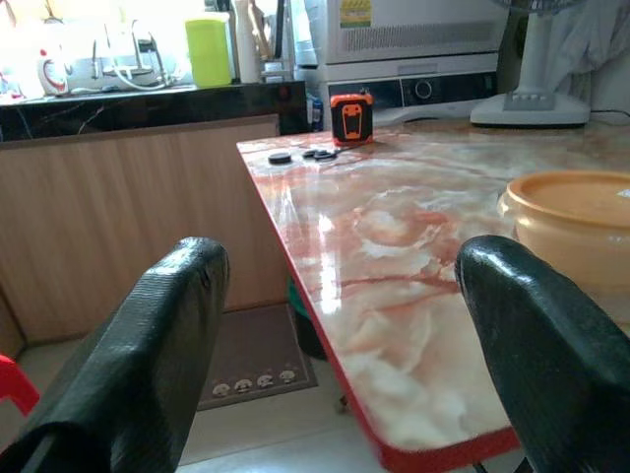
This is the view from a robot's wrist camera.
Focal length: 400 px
1. Please determine whether point column 434, row 441 is closer to the camera than point column 315, row 106.
[A] No [B] Yes
B
2. Tell me the distance from the viewpoint to point column 92, row 203.
[A] 31.4 centimeters [B] 16.2 centimeters [C] 61.0 centimeters [D] 118.6 centimeters
D
3. I'd like to know which is nearer the camera: point column 449, row 146 or point column 513, row 190.
[A] point column 449, row 146 [B] point column 513, row 190
B
4. the depth at point column 126, row 182?
[A] 174.1 centimeters [B] 54.3 centimeters [C] 80.0 centimeters [D] 118.0 centimeters
D
